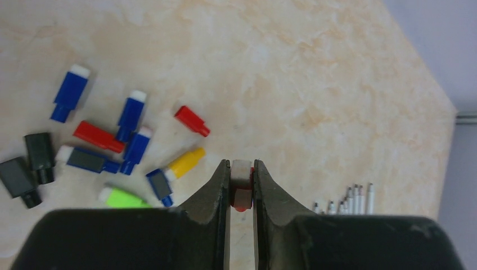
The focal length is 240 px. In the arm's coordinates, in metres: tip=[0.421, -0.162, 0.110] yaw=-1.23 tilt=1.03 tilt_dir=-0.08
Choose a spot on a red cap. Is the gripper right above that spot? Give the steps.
Red cap: pixel (186, 115)
Spot straight below the gripper: (190, 159)
Offset right in the picture ≈ -0.006 m
Offset up in the picture ≈ 0.038 m
Picture right, in the arm's axes = (cos(yaw), sin(yaw)) = (cos(-1.23), sin(-1.23)) = (0.334, -0.942)
Picture up, in the arm's axes = (-sin(yaw), cos(yaw)) = (0.942, 0.334)
Move = offset right × picture right + offset up × picture up = -0.006 × (0.334, -0.942) + 0.038 × (0.942, 0.334) = (0.034, 0.018) m
Goal = tip + move = (0.421, -0.162) + (0.034, 0.018) = (0.455, -0.144) m
Length of the move = √(0.034² + 0.018²) = 0.038 m
Lined up (within 0.02 m)? 0.038 ≥ 0.02, so no
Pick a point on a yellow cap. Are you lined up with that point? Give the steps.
Yellow cap: pixel (186, 161)
Spot straight below the gripper: (190, 159)
Offset right in the picture ≈ -0.004 m
Offset up in the picture ≈ -0.002 m
Picture right, in the arm's axes = (cos(yaw), sin(yaw)) = (cos(-1.23), sin(-1.23)) = (0.334, -0.942)
Picture up, in the arm's axes = (-sin(yaw), cos(yaw)) = (0.942, 0.334)
Move = offset right × picture right + offset up × picture up = -0.004 × (0.334, -0.942) + (-0.002) × (0.942, 0.334) = (-0.003, 0.003) m
Goal = tip + move = (0.421, -0.162) + (-0.003, 0.003) = (0.418, -0.159) m
Length of the move = √((-0.003)² + 0.003²) = 0.004 m
Lined up (within 0.02 m)? 0.004 < 0.02, so yes
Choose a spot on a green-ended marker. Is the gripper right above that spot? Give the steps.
Green-ended marker: pixel (118, 199)
Spot straight below the gripper: (190, 159)
Offset right in the picture ≈ -0.058 m
Offset up in the picture ≈ -0.028 m
Picture right, in the arm's axes = (cos(yaw), sin(yaw)) = (cos(-1.23), sin(-1.23)) = (0.334, -0.942)
Picture up, in the arm's axes = (-sin(yaw), cos(yaw)) = (0.942, 0.334)
Move = offset right × picture right + offset up × picture up = -0.058 × (0.334, -0.942) + (-0.028) × (0.942, 0.334) = (-0.046, 0.045) m
Goal = tip + move = (0.421, -0.162) + (-0.046, 0.045) = (0.375, -0.117) m
Length of the move = √((-0.046)² + 0.045²) = 0.064 m
Lined up (within 0.02 m)? 0.064 ≥ 0.02, so no
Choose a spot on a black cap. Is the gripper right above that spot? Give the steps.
Black cap: pixel (37, 140)
Spot straight below the gripper: (190, 159)
Offset right in the picture ≈ -0.106 m
Offset up in the picture ≈ 0.015 m
Picture right, in the arm's axes = (cos(yaw), sin(yaw)) = (cos(-1.23), sin(-1.23)) = (0.334, -0.942)
Picture up, in the arm's axes = (-sin(yaw), cos(yaw)) = (0.942, 0.334)
Move = offset right × picture right + offset up × picture up = -0.106 × (0.334, -0.942) + 0.015 × (0.942, 0.334) = (-0.021, 0.105) m
Goal = tip + move = (0.421, -0.162) + (-0.021, 0.105) = (0.400, -0.057) m
Length of the move = √((-0.021)² + 0.105²) = 0.107 m
Lined up (within 0.02 m)? 0.107 ≥ 0.02, so no
